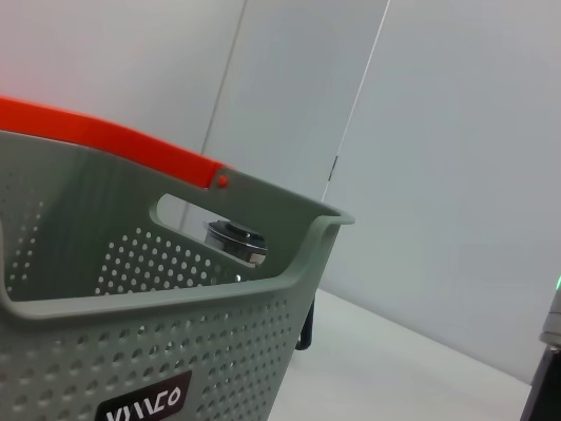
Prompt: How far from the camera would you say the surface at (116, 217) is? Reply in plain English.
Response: 52.0 cm from the camera.

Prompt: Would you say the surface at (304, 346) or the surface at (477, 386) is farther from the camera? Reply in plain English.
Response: The surface at (477, 386).

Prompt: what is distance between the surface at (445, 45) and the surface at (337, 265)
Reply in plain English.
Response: Approximately 36.1 cm.

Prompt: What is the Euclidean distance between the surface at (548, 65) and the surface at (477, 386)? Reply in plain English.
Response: 43.4 cm or so.

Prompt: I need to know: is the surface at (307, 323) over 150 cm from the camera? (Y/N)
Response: N

